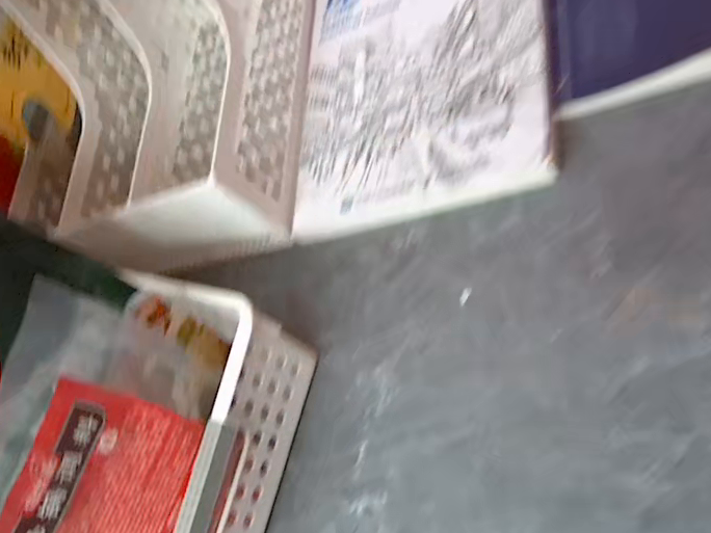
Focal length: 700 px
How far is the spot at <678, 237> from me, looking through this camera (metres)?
0.357 metres
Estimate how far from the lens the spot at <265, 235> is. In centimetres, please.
50.2 centimetres
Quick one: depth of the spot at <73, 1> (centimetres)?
56.1 centimetres
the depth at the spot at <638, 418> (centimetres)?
33.8 centimetres
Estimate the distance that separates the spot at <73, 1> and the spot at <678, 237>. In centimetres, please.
47.7 centimetres
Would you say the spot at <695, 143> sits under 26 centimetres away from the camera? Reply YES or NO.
NO
